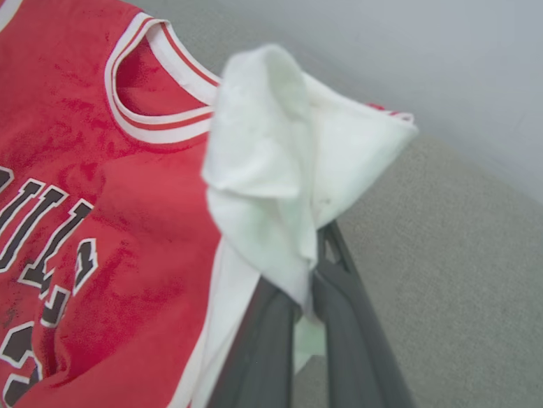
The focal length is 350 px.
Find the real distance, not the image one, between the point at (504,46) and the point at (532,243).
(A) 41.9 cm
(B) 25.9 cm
(B) 25.9 cm

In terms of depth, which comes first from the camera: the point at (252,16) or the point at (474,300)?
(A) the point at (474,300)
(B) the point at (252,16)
(A) the point at (474,300)

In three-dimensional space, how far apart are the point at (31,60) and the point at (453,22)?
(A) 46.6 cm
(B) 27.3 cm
(A) 46.6 cm

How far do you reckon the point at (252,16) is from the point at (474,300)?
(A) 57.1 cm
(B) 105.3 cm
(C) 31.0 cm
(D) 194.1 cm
(A) 57.1 cm

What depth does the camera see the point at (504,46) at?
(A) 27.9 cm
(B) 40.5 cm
(B) 40.5 cm

